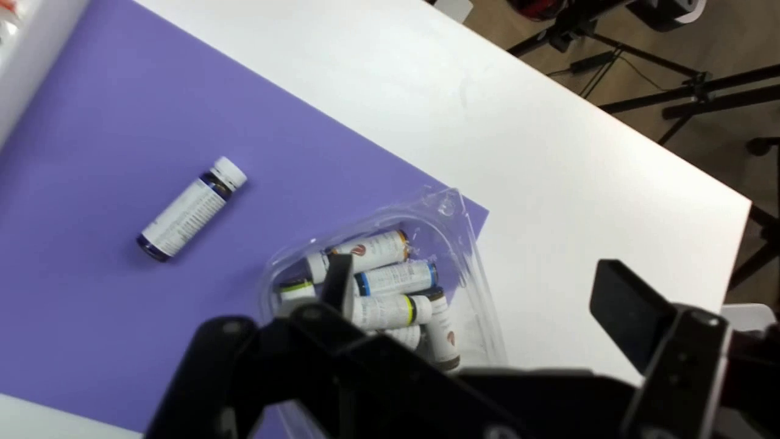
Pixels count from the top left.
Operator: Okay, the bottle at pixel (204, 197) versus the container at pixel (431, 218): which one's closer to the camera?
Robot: the bottle
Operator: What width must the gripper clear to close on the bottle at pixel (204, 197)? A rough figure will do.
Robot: 24 mm
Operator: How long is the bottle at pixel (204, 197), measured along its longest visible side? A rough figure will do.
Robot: 78 mm
